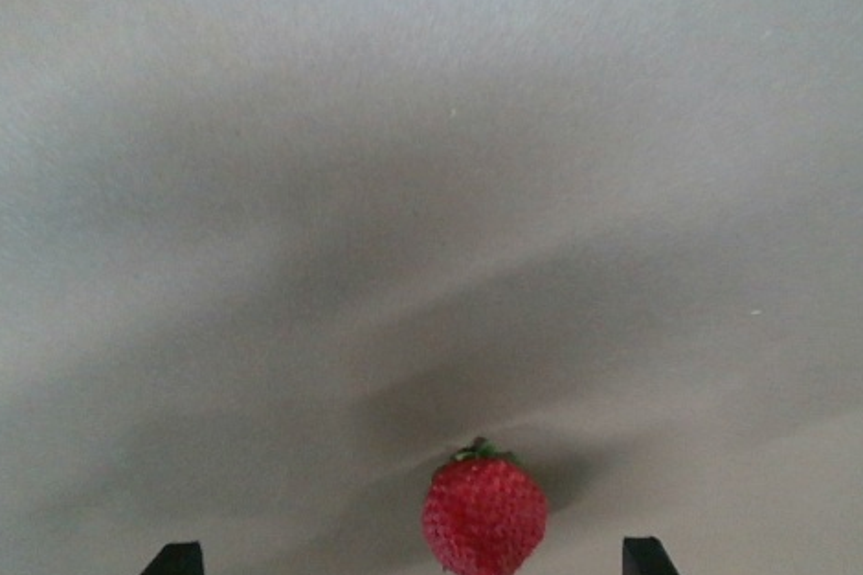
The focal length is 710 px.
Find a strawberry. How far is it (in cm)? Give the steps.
Location: (483, 518)
Endpoints: (437, 471), (526, 559)
Size in the image = √((526 - 437)² + (559 - 471)²) = 125 px
Actual size ≈ 3.3 cm
Depth = focal length · actual size / size in the image = 710 · 3.3 / 125 = 18.7 cm
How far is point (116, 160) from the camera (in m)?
0.17
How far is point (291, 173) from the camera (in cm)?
16.9
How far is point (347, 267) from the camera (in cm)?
17.8
